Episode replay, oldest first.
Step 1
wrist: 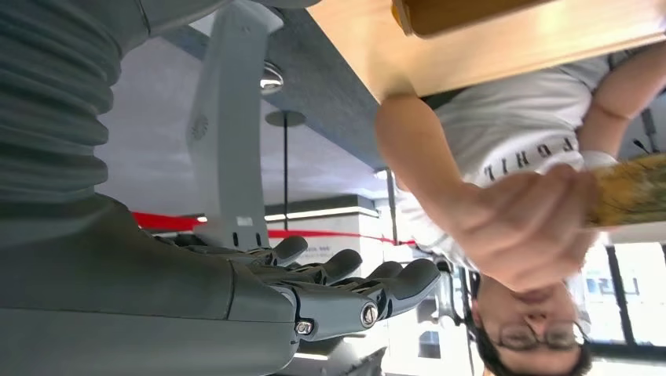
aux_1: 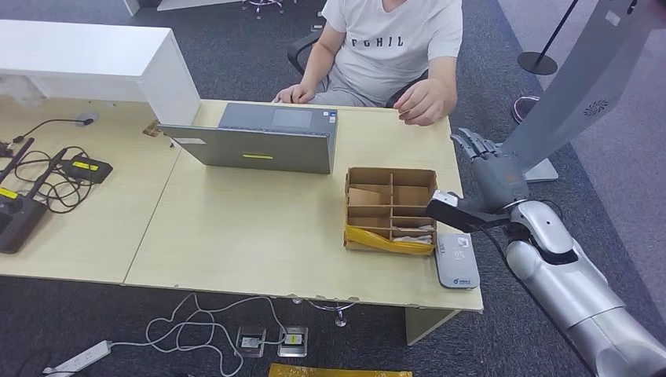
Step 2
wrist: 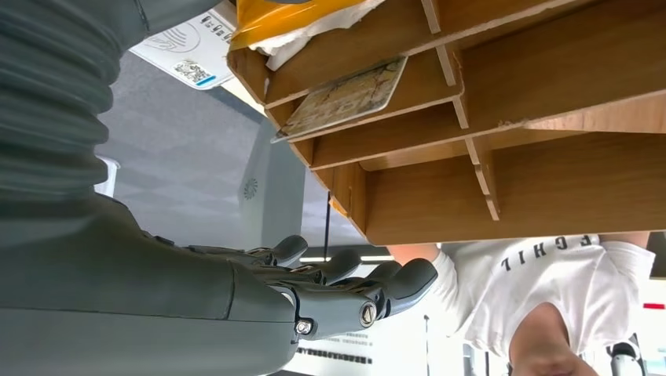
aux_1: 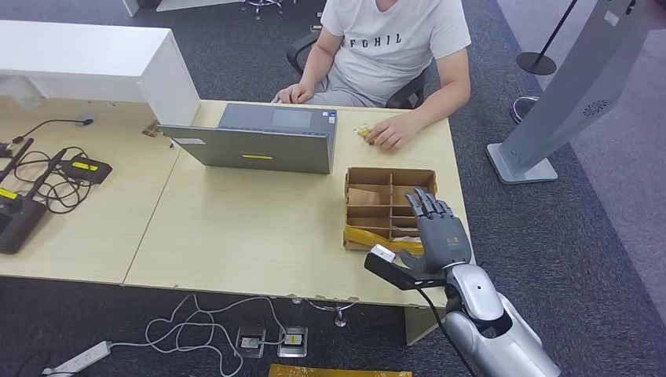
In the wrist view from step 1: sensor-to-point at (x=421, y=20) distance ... 17.3 centimetres.
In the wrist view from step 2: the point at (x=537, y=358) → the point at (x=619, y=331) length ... 19.0 centimetres.
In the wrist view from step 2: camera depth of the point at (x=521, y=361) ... 63.1 centimetres.
